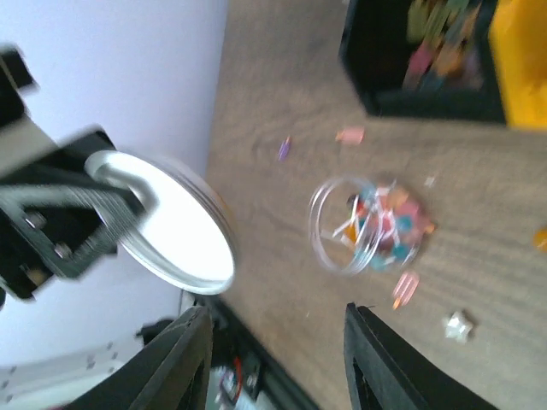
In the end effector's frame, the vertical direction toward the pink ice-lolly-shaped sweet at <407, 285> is down.
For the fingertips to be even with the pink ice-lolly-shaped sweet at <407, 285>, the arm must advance 6.5 in.
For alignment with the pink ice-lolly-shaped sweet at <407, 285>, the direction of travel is right.
